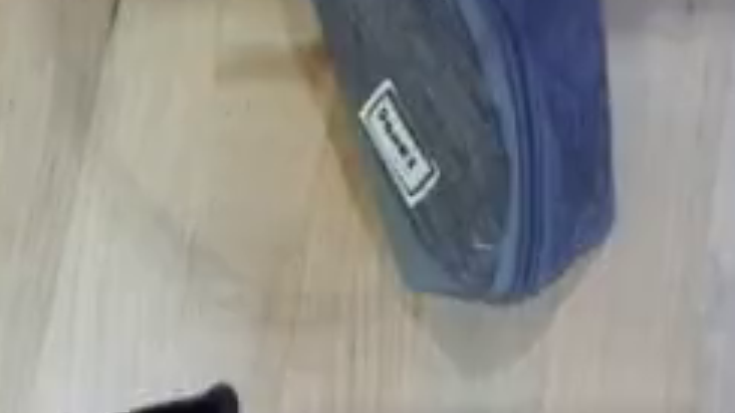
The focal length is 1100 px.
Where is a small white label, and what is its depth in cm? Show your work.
Position in the image: (399, 140)
Edge pixels: (370, 91), (423, 193)
Size in the image = √((423 - 370)² + (193 - 91)²) = 115 px
Actual size ≈ 3.8 cm
Distance = focal length · actual size / size in the image = 1100 · 3.8 / 115 = 36.3 cm
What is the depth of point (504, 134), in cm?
30.5
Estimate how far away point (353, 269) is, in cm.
39.6
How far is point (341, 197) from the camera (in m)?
0.401
